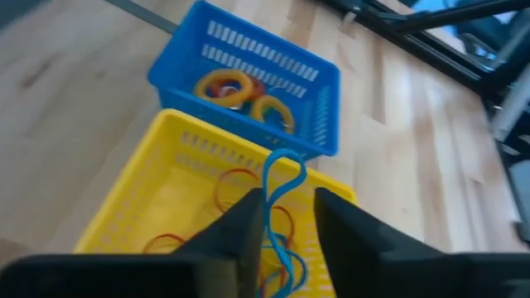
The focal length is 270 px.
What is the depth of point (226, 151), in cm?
19.4
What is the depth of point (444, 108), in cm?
44.3
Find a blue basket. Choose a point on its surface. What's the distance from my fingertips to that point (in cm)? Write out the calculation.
Where the fingertips would meet: pixel (291, 198), depth ≈ 11.0 cm
Blue basket: pixel (218, 41), depth ≈ 26.6 cm
Forward = object depth − fingertip depth = 26.6 − 11.0 = 15.6 cm
Right of the fingertips ≈ -5.8 cm
Down from the fingertips ≈ -12.8 cm
Straight-line distance = √(forward² + right² + down²) = √(15.6² + (-5.8)² + (-12.8)²) = 21.0 cm
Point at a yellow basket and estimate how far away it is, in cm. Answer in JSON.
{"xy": [159, 202], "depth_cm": 19.6}
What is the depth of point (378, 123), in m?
0.35
